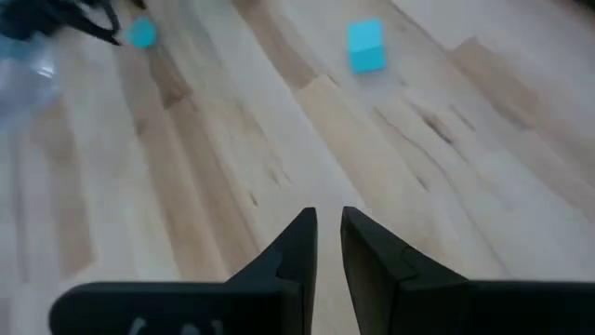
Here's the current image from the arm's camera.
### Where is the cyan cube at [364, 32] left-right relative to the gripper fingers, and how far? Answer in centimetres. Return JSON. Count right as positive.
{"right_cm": 4.4}

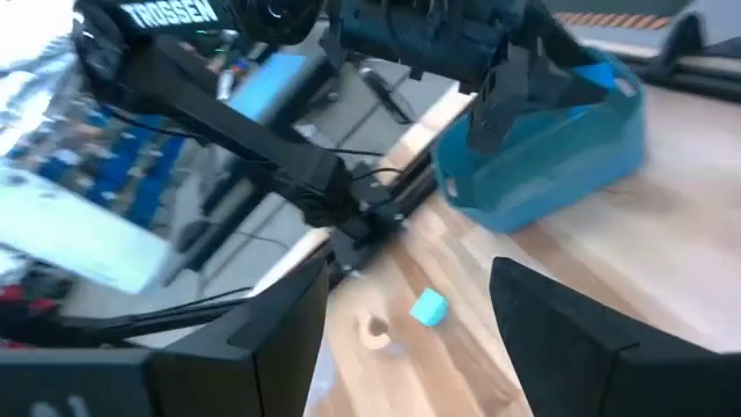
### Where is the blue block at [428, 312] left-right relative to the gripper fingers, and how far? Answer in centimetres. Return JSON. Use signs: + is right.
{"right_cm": 4.9}

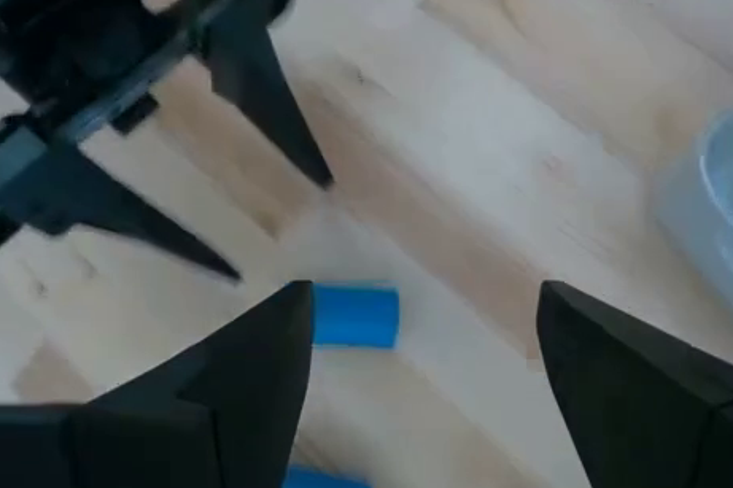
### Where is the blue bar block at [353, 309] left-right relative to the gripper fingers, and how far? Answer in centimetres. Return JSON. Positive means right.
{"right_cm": -2.4}

